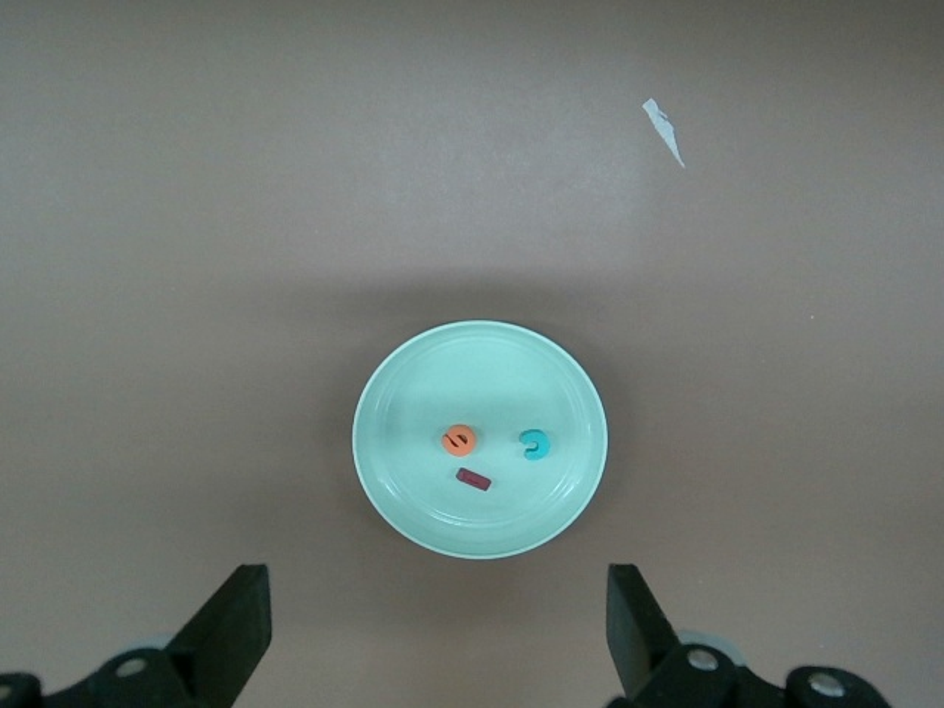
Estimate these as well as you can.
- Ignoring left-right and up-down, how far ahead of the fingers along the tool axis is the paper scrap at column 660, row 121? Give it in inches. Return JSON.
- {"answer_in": 10.6}
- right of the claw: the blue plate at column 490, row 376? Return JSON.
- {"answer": true}
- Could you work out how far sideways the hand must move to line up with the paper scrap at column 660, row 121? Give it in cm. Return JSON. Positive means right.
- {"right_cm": 14.3}
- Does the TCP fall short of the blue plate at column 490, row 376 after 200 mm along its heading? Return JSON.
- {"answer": true}
